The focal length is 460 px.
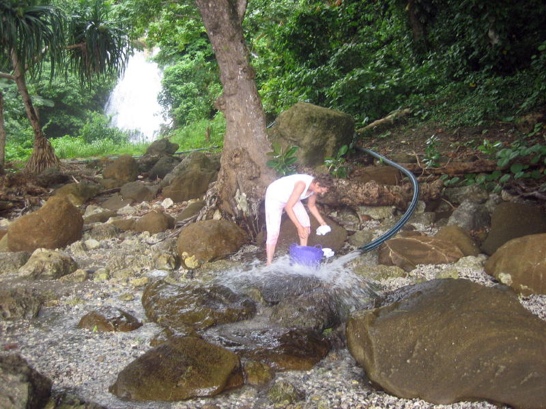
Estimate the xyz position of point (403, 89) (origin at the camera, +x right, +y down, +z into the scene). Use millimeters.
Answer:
(2729, -2414, 9750)

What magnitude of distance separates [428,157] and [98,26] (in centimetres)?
906

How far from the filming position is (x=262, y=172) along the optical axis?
6027 mm

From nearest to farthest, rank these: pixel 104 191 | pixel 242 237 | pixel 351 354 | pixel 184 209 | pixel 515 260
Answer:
pixel 351 354
pixel 515 260
pixel 242 237
pixel 184 209
pixel 104 191

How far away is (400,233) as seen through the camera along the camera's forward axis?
16.9 feet

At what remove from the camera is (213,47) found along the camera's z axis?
5.91 meters

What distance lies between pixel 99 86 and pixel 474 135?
73.0ft

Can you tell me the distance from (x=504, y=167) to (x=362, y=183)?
1.70m

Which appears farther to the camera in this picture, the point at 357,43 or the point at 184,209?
the point at 357,43

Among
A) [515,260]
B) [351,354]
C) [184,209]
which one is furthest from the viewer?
[184,209]

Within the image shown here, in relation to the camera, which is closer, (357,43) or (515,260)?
(515,260)

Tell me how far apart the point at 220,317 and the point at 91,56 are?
983 centimetres

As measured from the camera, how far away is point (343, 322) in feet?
12.4

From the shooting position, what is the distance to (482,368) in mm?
2551

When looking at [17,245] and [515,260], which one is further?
[17,245]

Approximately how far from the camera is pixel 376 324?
2.97m

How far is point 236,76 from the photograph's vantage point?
5934 mm

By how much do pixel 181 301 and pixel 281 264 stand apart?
1375 mm

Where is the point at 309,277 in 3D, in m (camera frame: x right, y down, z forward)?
(0.36, 0.73, 4.64)

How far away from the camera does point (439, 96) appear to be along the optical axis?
9336 millimetres

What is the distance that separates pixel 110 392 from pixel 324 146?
5.09 meters

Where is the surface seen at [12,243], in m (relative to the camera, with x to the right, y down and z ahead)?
(-3.22, 0.48, 5.75)

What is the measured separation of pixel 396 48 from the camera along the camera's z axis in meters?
10.7
